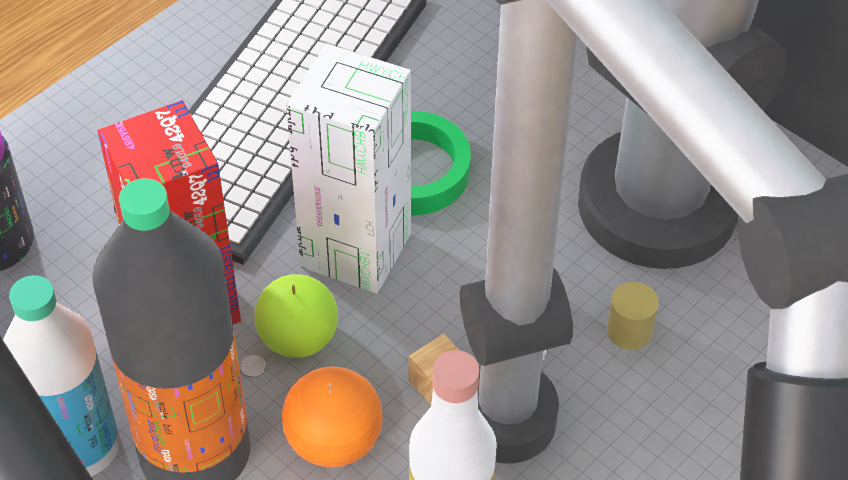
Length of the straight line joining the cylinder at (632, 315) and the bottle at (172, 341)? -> Around 0.4 metres
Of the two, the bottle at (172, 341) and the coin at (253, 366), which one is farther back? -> The coin
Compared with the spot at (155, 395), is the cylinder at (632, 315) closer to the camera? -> No
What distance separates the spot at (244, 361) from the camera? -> Around 1.3 metres
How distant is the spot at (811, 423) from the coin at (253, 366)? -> Around 0.6 metres
